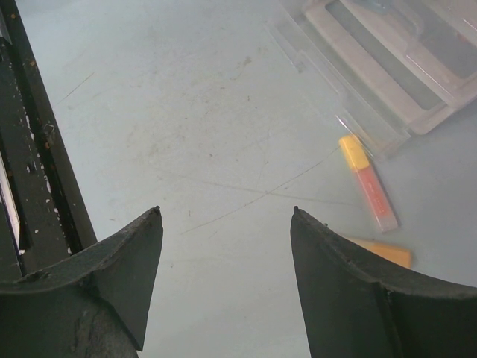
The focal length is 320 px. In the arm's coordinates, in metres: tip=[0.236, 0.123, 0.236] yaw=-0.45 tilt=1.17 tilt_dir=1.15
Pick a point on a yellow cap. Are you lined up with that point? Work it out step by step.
Yellow cap: pixel (355, 154)
Spot straight below the gripper: (241, 249)
Gap right in the picture ≈ 0.134 m
Gap up in the picture ≈ 0.105 m
Picture right, in the arm's axes = (cos(yaw), sin(yaw)) = (cos(-0.45), sin(-0.45)) = (0.900, -0.435)
Picture up, in the arm's axes = (-sin(yaw), cos(yaw)) = (0.435, 0.900)
Move = gap right * picture right + gap up * picture up = 0.134 * (0.900, -0.435) + 0.105 * (0.435, 0.900) = (0.166, 0.036) m
Goal = tip + move = (0.236, 0.123) + (0.166, 0.036) = (0.402, 0.159) m
Distance to move = sqrt(0.166^2 + 0.036^2) = 0.170 m
Lined up (within 0.02 m)? 0.170 >= 0.02, so no
